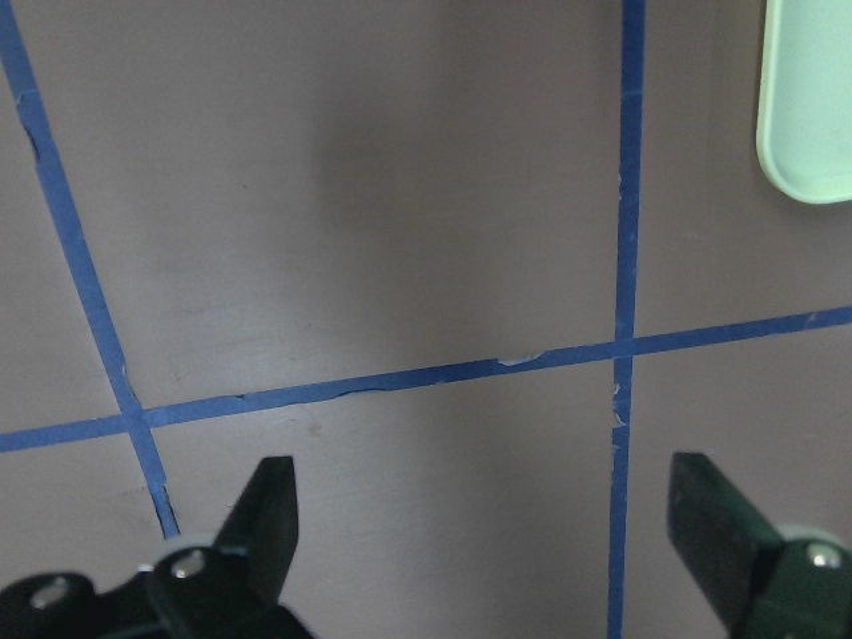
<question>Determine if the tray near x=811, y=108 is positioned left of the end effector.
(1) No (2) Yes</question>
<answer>1</answer>
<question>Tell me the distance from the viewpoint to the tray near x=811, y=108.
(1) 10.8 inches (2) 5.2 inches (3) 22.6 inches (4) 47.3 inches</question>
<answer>1</answer>
